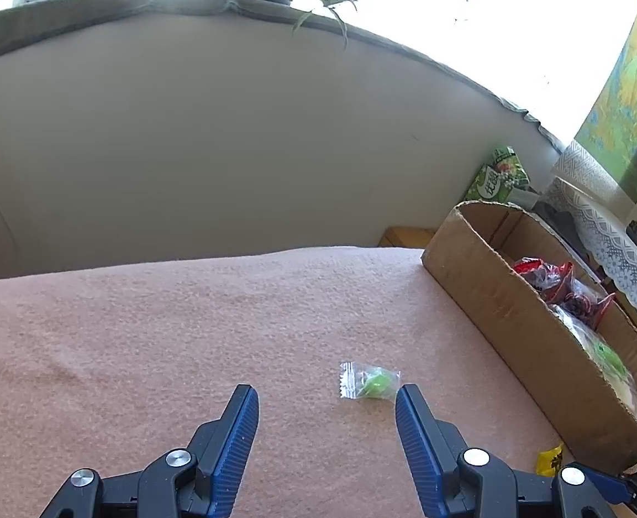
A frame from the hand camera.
dist the green candy seen at (372, 383) to the box seen at (526, 324): 124mm
dist the surface at (249, 225) to the pink cloth seen at (112, 352): 556mm
dist the surface at (357, 361) to the surface at (199, 205): 508mm
